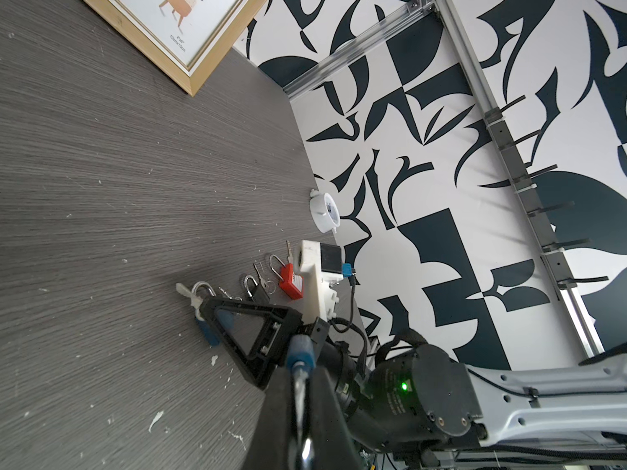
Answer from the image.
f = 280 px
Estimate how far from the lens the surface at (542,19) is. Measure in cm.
The camera is 64.3 centimetres from the surface at (542,19).
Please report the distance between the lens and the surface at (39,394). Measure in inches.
6.6 inches or so.
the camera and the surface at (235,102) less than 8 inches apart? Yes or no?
No
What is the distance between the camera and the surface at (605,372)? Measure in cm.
I'd say 28.3 centimetres.
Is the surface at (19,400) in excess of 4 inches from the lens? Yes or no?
Yes
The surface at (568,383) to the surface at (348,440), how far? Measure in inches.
~12.9 inches
